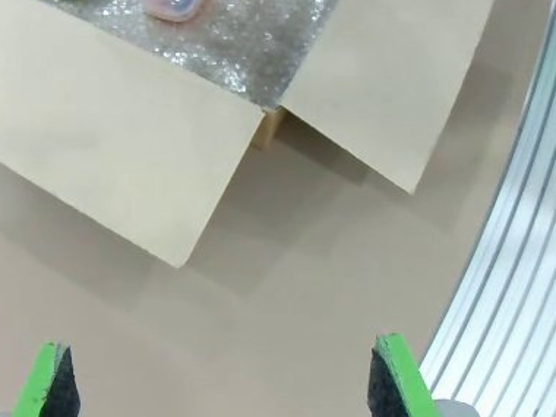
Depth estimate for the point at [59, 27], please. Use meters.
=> 0.365
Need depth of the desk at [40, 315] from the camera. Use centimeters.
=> 42.4
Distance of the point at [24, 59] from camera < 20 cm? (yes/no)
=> No.
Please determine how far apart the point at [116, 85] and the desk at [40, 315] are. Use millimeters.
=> 213
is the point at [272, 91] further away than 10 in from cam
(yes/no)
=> Yes.
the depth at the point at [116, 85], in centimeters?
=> 36.7
